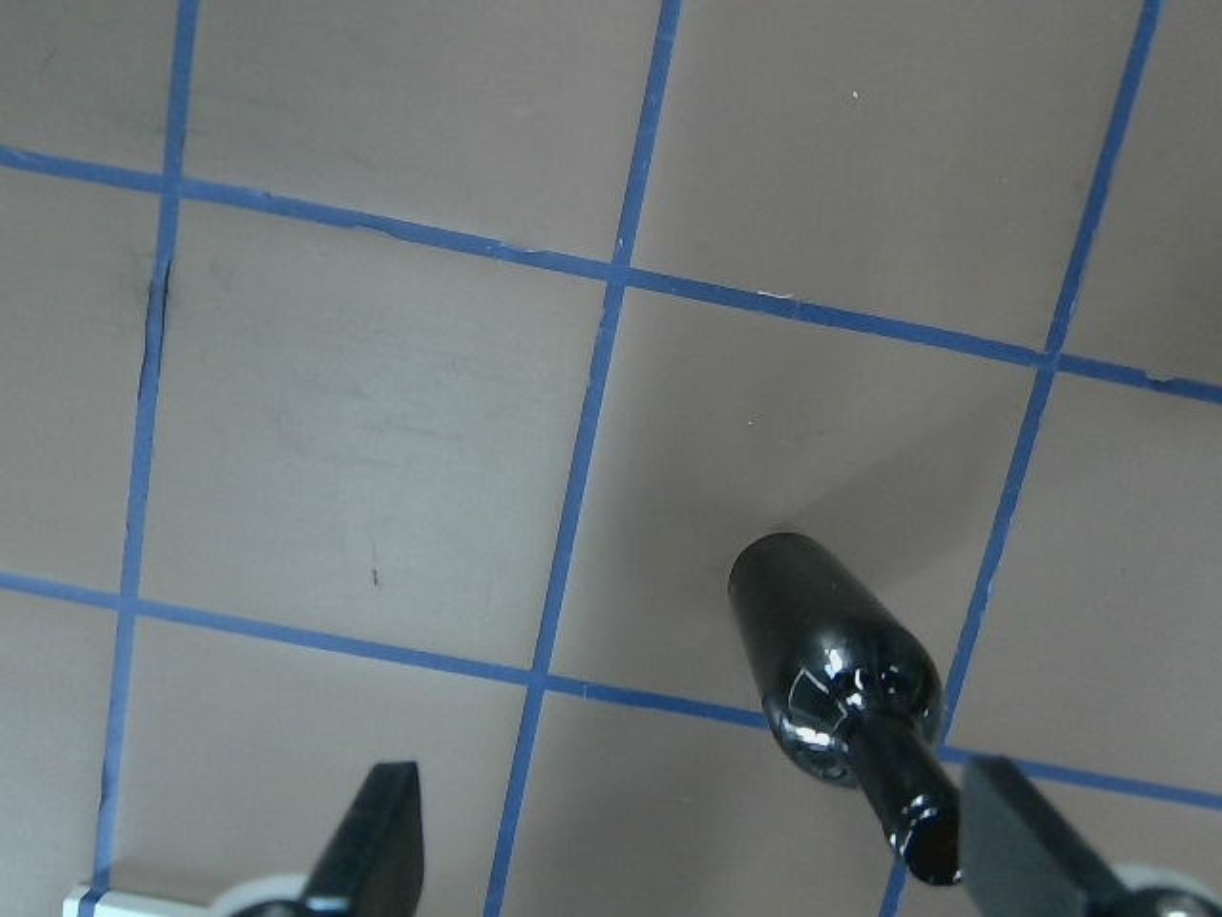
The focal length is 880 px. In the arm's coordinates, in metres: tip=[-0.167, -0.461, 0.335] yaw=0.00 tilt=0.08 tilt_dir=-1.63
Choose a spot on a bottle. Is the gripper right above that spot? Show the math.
Bottle: pixel (850, 686)
Going straight down, the gripper lands at: (641, 455)
Gap right in the image ≈ 0.076 m
Gap up in the image ≈ -0.061 m
Image right, in the arm's axes = (cos(yaw), sin(yaw)) = (cos(0.00), sin(0.00)) = (1.000, 0.000)
Image up, in the arm's axes = (-sin(yaw), cos(yaw)) = (0.000, 1.000)
Move = gap right × image right + gap up × image up = 0.076 × (1.000, 0.000) + (-0.061) × (0.000, 1.000) = (0.076, -0.061) m
Target = tip + move = (-0.167, -0.461) + (0.076, -0.061) = (-0.091, -0.522) m
Length of the move = √(0.076² + (-0.061)²) = 0.097 m
Lined up (within 0.02 m)? 0.097 ≥ 0.02, so no
